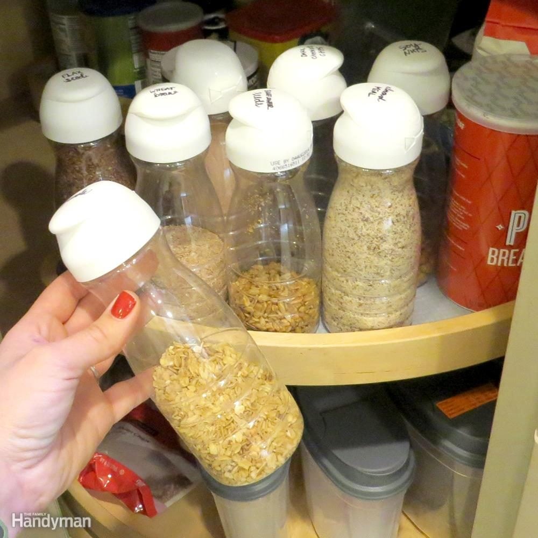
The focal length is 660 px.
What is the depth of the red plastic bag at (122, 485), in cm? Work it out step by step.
Endpoints: (80, 473), (157, 512)
Physical span ≈ 10.6 cm
Apparent span = √((157 − 80)² + (512 − 473)²) = 86 px
Distance from the camera = focal length × physical span / apparent span = 660 × 10.6 / 86 = 81.3 cm
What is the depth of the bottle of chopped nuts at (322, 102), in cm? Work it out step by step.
Endpoints: (339, 50), (320, 223)
Physical span ≈ 14.9 cm
Apparent span = √((339 − 320)² + (223 − 50)²) = 174 px
Distance from the camera = focal length × physical span / apparent span = 660 × 14.9 / 174 = 56.5 cm
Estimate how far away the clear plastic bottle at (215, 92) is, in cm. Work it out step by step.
Endpoints: (178, 46), (234, 186)
Physical span ≈ 13.1 cm
Apparent span = √((234 − 178)² + (186 − 46)²) = 151 px
Distance from the camera = focal length × physical span / apparent span = 660 × 13.1 / 151 = 57.3 cm
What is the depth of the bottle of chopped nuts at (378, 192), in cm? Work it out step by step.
Endpoints: (374, 82), (371, 330)
Physical span ≈ 20.3 cm
Apparent span = √((374 − 371)² + (330 − 82)²) = 248 px
Distance from the camera = focal length × physical span / apparent span = 660 × 20.3 / 248 = 54.0 cm
